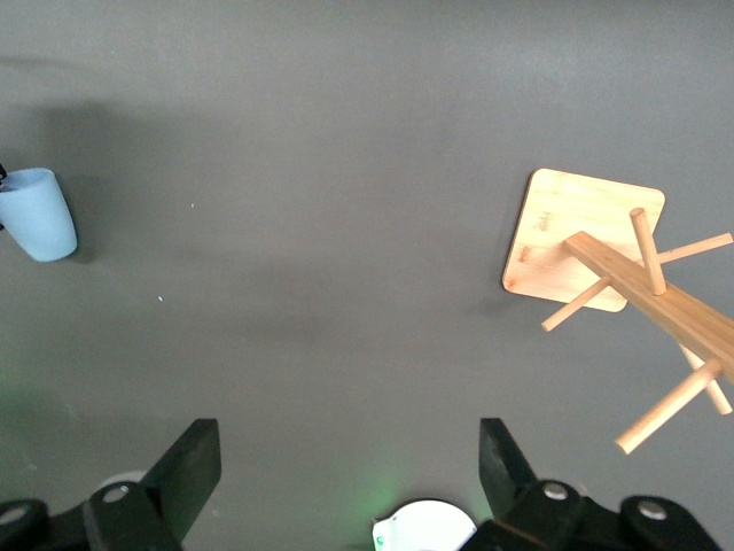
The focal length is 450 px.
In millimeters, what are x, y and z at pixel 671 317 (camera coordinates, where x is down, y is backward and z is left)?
(29, -316, -217)

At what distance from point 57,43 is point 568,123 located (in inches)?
24.96

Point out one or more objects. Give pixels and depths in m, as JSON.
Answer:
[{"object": "cup", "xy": [36, 215], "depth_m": 0.579}, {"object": "rack", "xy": [625, 265], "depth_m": 0.414}]

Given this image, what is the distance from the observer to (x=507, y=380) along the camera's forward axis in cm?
62.6

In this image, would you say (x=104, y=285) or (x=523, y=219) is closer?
(x=523, y=219)

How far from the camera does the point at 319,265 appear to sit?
0.60m

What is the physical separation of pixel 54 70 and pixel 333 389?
562 mm

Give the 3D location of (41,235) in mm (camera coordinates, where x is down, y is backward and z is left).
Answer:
(-55, -591, 441)

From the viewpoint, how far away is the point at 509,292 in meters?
0.59

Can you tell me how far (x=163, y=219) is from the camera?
606mm

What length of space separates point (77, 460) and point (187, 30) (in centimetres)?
70.7

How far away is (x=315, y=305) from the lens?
621 millimetres

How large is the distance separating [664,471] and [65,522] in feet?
2.54

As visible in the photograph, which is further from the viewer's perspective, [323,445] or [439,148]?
[323,445]

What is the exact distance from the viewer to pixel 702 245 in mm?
390

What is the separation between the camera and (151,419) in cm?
70.8

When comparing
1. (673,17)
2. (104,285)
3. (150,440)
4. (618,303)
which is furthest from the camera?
(150,440)

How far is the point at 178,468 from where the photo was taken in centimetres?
12.0
